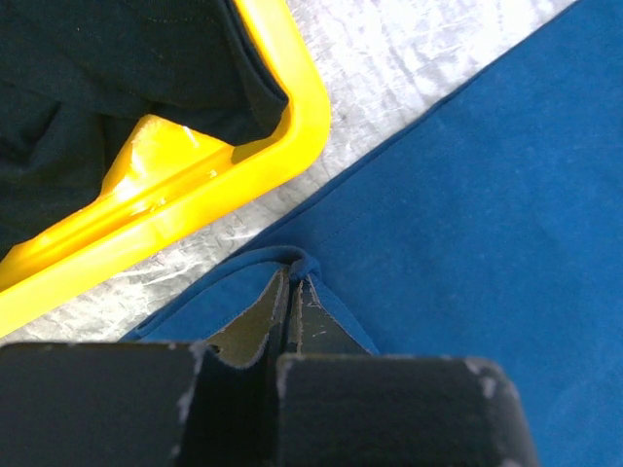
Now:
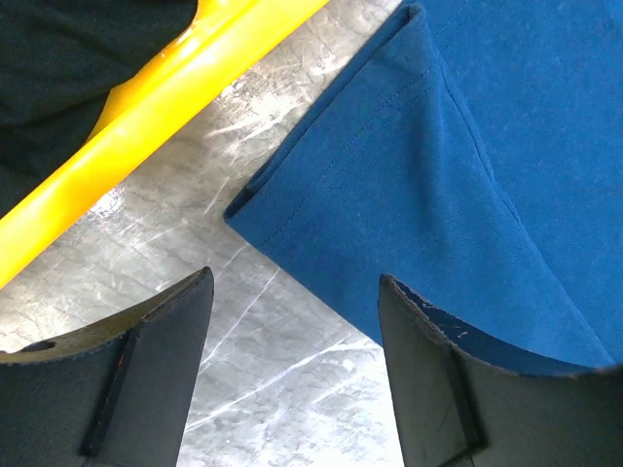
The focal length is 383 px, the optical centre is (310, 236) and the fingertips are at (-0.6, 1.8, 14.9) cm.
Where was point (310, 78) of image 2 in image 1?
[218, 241]
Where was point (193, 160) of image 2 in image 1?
[97, 293]
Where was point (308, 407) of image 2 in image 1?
out of view
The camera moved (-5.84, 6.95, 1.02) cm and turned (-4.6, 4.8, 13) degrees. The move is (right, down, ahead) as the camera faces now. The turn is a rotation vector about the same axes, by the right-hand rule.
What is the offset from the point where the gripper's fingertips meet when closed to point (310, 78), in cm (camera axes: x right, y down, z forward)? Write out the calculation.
In image 1: (218, 241)
Lens distortion: small
Corrected for the turn = (218, 241) rotated by (4.6, -4.8, -13) degrees = (184, 235)
Shift in y = 235 − 78 = 157 px
Pixels from centre = 235 − 236 = -1 px
Depth = (focal length × move down − pixels from centre × move ahead) / shift = (383 × 6.95 − (-1) × 1.02) / 157 = (2661.85 − (-1.02)) / 157 = 2662.87 / 157 = 17.0 cm
Right of the camera = (x − centre x) × depth / focal length = (310 − 310) × 17.0 / 383 = 0.0 cm
Down from the camera = (y − centre y) × depth / focal length = (78 − 236) × 17.0 / 383 = -7.0 cm
From the fingertips = (right, down, depth) − fingertips = (0.0, -7.0, 17.0) − (-0.6, 1.8, 14.9) = (0.6, -8.8, 2.1) cm
Would closing now pinch that exact spot? no
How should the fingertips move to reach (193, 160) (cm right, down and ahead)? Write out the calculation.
In image 1: (97, 293)
Lens distortion: small
Corrected for the turn = (97, 293) rotated by (4.6, -4.8, -13) degrees = (72, 316)
Shift in y = 316 − 160 = 156 px
Pixels from centre = 316 − 236 = 80 px
Depth = (focal length × move down − pixels from centre × move ahead) / shift = (383 × 6.95 − 80 × 1.02) / 156 = (2661.85 − 81.6) / 156 = 2580.25 / 156 = 16.5 cm
Right of the camera = (x − centre x) × depth / focal length = (193 − 310) × 16.5 / 383 = -5.0 cm
Down from the camera = (y − centre y) × depth / focal length = (160 − 236) × 16.5 / 383 = -3.3 cm
From the fingertips = (right, down, depth) − fingertips = (-5.0, -3.3, 16.5) − (-0.6, 1.8, 14.9) = (-4.4, -5.1, 1.6) cm
Would closing now pinch that exact spot? no
